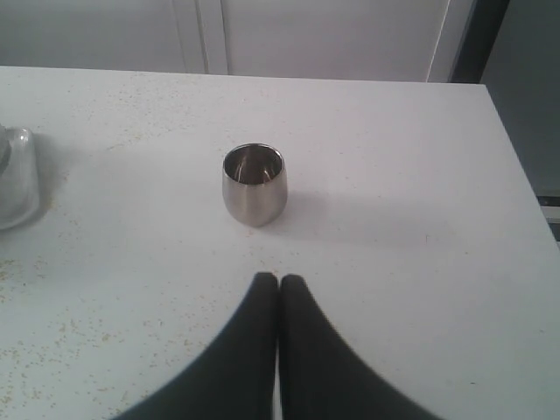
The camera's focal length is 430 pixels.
how wide the smooth round steel cup @ (249, 172) is? [cm]
7.0 centimeters
What's the depth to the smooth round steel cup @ (249, 172)? [cm]
50.0 centimeters
